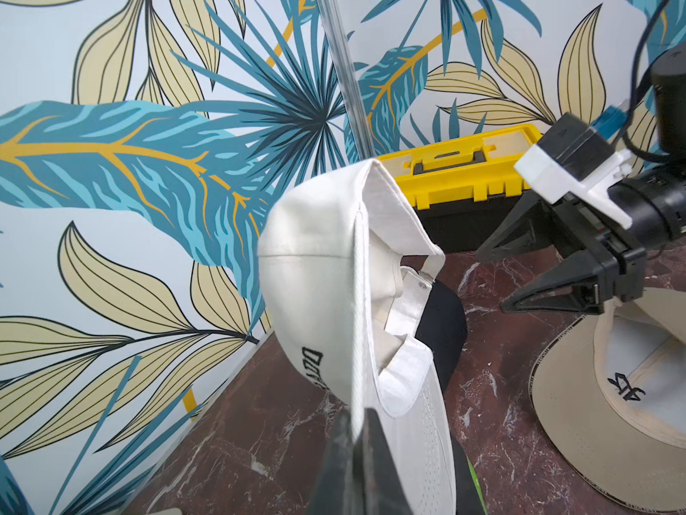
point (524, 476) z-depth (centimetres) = 31.9
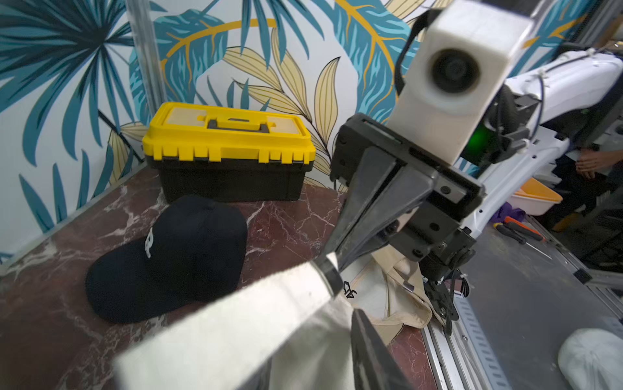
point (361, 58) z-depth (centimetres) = 55.6
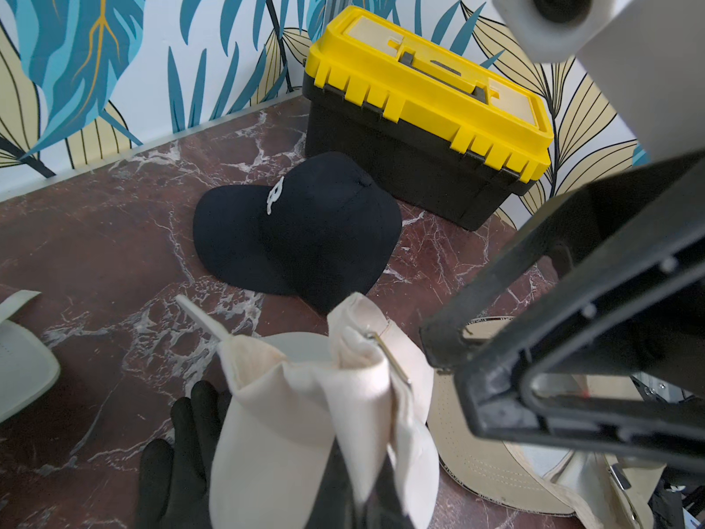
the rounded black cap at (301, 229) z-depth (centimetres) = 31.6
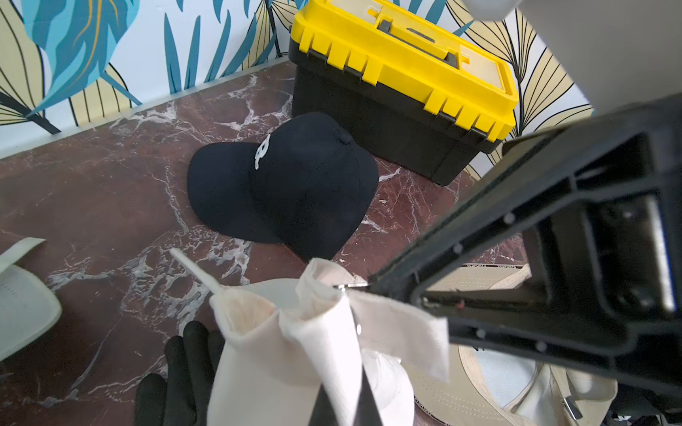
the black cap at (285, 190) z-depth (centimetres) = 31.1
